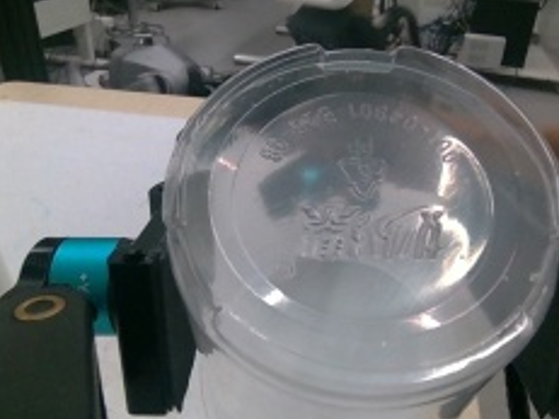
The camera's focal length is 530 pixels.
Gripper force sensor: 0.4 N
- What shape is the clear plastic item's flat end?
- The flat end of the clear plastic item is round.
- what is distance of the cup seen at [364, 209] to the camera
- I'd estimate 0.085 m.
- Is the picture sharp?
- No, the picture is rather soft and grainy, especially in the background.
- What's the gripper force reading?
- The gripper force sensor reads 0.4 N.
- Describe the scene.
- A clear plastic container with raised markings on its round end fills much of the view, next to black gripper parts with a teal cylindrical piece. Behind it is a white surface with a tan edge, and further back is a cluttered, blurry room with a gray floor.
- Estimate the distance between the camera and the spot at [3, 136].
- Its depth is about 0.571 m.
